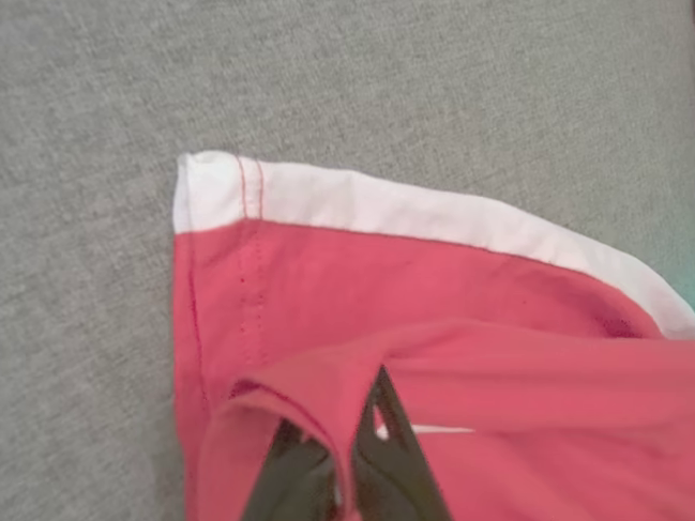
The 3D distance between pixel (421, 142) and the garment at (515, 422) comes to 96 mm.
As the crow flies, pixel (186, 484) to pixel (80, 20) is 111 mm.
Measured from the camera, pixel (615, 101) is 254 mm away.
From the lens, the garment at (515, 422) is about 161 mm away.
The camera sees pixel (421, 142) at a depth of 179 mm.
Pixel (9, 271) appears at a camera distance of 109 mm.
